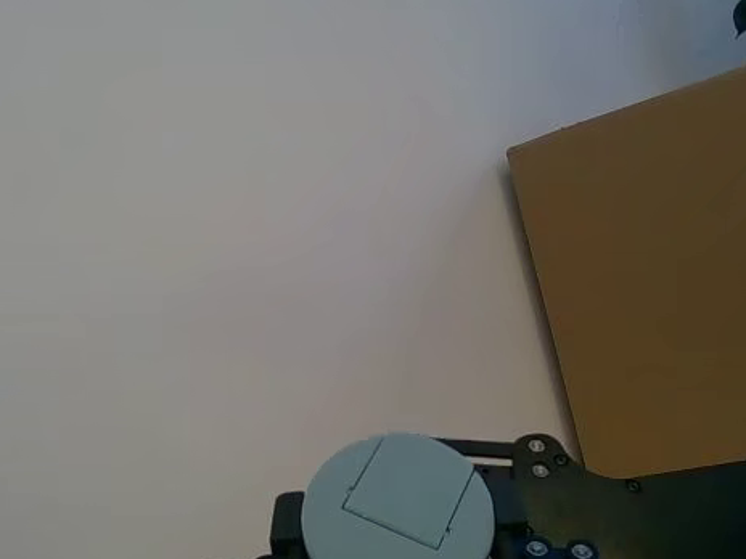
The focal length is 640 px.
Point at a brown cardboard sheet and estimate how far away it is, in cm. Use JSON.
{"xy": [701, 219], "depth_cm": 72.7}
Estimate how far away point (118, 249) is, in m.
0.484
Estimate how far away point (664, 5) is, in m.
1.506
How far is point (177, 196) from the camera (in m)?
0.520
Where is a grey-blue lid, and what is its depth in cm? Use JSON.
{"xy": [397, 508], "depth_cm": 17.0}
